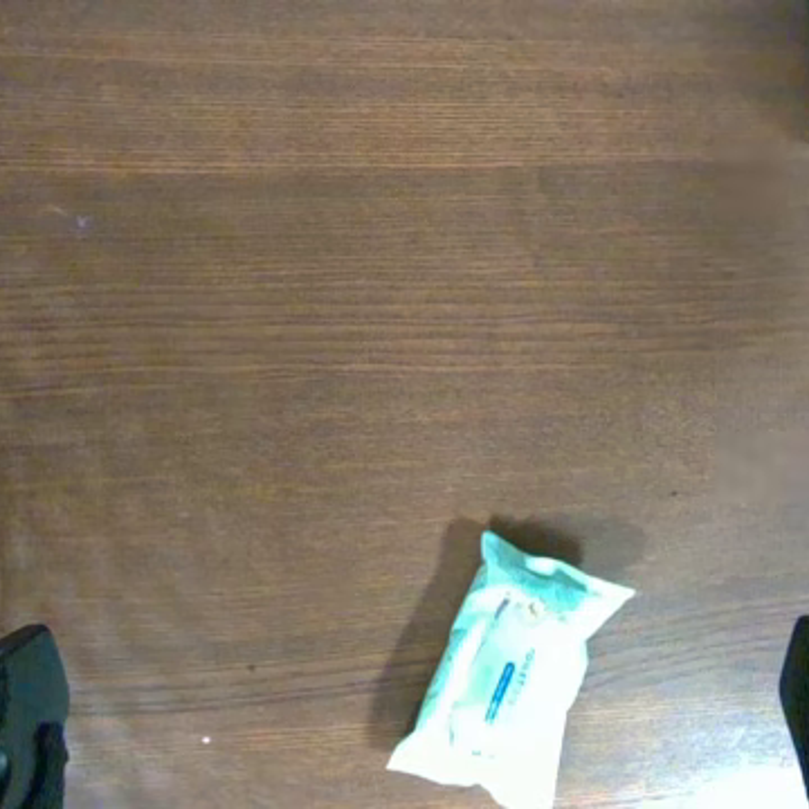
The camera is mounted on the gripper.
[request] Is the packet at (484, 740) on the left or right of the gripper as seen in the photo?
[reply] right
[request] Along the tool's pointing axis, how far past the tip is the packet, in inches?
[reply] 6.7
